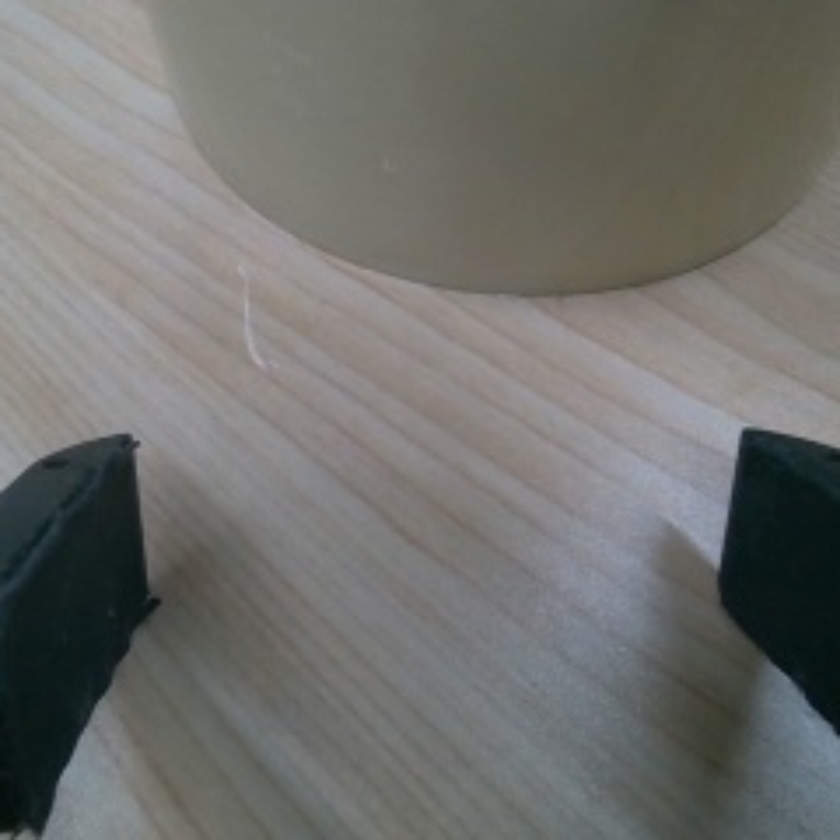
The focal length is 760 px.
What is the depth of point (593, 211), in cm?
11.0
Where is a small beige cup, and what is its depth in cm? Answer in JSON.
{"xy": [533, 148], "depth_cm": 10.1}
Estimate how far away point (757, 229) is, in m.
0.129
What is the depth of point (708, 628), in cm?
10.0
